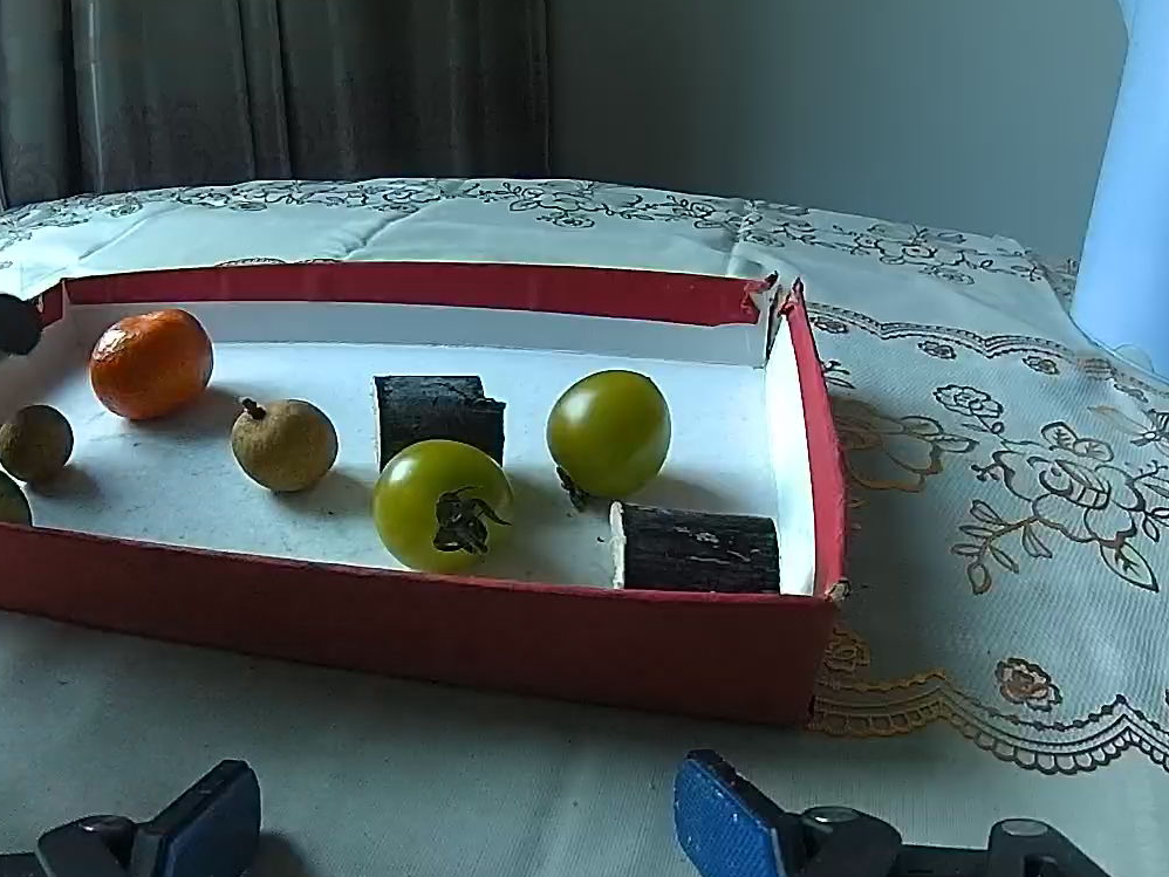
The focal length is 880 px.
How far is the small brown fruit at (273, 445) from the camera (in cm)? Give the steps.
Real span ~ 3.1 cm
Edges: (232, 444), (336, 447)
Span in the image = sqrt((336 - 232)**2 + (447 - 444)**2) = 104 px
Distance = focal length * real span / span in the image = 880 * 3.1 / 104 = 26.2 cm
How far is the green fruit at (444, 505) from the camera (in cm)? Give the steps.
Real span ~ 3.4 cm
Edges: (373, 505), (513, 505)
Span in the image = 513 - 373 = 140 px
Distance = focal length * real span / span in the image = 880 * 3.4 / 140 = 21.4 cm
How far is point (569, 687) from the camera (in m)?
0.179
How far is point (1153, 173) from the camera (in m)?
0.312
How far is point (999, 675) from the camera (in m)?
0.187
